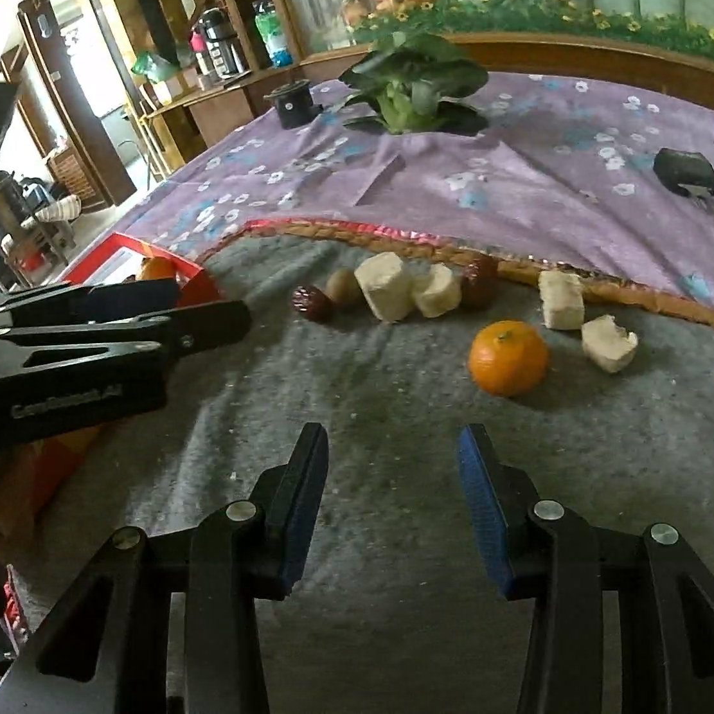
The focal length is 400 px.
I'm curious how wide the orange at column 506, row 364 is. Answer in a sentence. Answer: The physical width of the orange at column 506, row 364 comes out to 3.3 centimeters.
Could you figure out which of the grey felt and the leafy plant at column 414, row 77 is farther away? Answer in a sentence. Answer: From the camera's viewpoint, the farther of the grey felt and the leafy plant at column 414, row 77 is the leafy plant.
